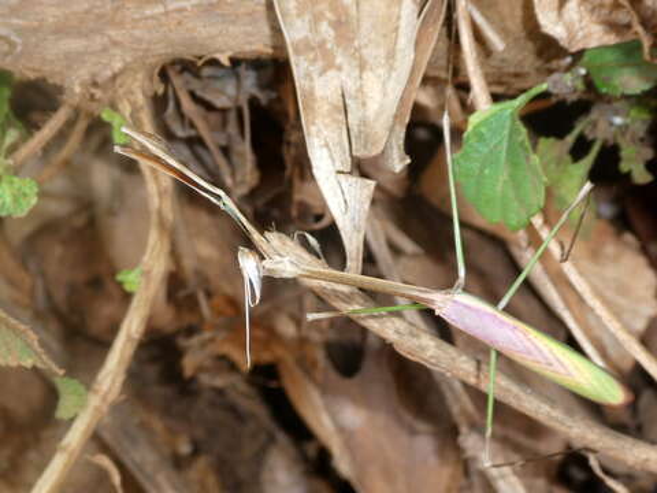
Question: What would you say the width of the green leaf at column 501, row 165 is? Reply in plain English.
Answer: The green leaf at column 501, row 165 is roughly 14 mm across.

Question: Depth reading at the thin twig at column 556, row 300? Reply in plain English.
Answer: The distance from the camera to the thin twig at column 556, row 300 is 177 mm.

